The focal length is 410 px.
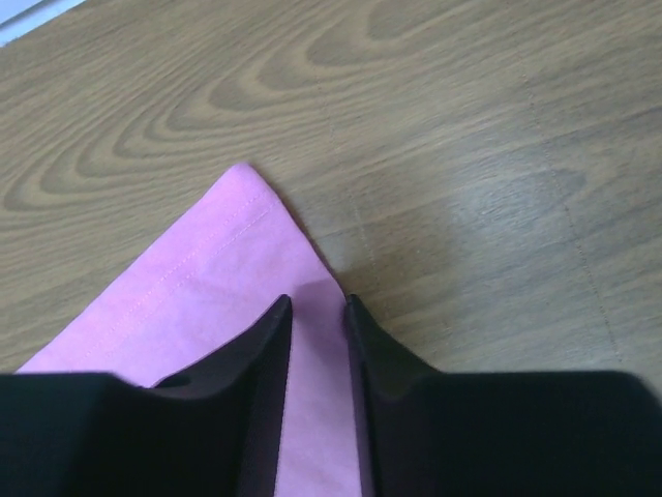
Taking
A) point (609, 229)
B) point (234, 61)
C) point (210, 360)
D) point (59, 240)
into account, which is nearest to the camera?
point (210, 360)

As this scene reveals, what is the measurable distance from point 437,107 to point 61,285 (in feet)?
0.568

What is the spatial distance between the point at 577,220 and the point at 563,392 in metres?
0.124

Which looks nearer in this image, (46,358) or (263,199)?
(263,199)

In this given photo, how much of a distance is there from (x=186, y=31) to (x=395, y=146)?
0.311 ft

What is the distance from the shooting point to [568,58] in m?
0.134

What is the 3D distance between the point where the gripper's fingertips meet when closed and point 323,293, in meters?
0.007

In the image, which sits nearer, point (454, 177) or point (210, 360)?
point (210, 360)

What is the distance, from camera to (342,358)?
155mm

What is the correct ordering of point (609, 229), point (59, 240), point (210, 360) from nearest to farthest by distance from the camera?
point (210, 360), point (609, 229), point (59, 240)

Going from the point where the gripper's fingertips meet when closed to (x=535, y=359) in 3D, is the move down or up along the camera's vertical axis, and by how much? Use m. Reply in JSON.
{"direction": "down", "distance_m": 0.019}

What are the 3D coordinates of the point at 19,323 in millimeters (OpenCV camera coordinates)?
(-143, 33, 183)

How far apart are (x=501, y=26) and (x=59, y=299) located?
20.8 cm

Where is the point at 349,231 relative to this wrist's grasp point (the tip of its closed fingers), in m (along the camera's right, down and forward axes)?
(0.012, -0.027, 0.003)

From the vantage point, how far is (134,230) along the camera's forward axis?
16.8 centimetres

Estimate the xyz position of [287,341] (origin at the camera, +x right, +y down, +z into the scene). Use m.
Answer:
(-0.015, 0.030, 0.133)

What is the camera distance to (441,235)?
5.73 inches

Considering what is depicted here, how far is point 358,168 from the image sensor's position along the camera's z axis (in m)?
0.150

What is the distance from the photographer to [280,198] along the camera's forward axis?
15.6 cm

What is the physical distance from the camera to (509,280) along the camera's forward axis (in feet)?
0.467

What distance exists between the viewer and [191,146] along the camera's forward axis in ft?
0.529

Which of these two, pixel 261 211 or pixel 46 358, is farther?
pixel 46 358

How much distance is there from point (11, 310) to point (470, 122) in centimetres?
21.1

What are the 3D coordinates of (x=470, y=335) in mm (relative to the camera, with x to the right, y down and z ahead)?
(49, 31, 146)

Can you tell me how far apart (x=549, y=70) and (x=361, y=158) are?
0.070m

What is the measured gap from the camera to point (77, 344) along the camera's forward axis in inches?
6.94

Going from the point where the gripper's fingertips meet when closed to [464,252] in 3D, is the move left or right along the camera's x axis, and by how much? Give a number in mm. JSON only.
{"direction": "right", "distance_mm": 53}
